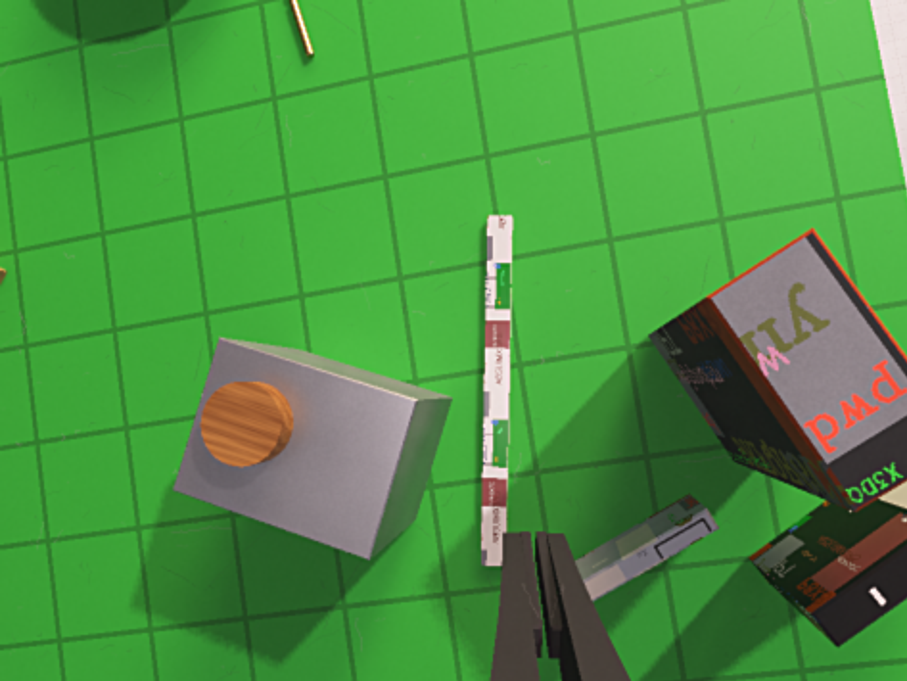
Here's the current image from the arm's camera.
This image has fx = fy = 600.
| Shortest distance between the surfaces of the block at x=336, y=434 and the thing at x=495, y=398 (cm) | 1.2 |
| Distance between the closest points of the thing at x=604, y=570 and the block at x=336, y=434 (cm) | 5.7 |
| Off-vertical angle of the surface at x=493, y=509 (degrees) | 90 |
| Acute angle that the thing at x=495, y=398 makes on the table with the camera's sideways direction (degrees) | 89 |
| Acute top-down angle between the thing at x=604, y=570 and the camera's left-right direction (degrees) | 31 |
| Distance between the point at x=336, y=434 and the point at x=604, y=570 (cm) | 9.5 |
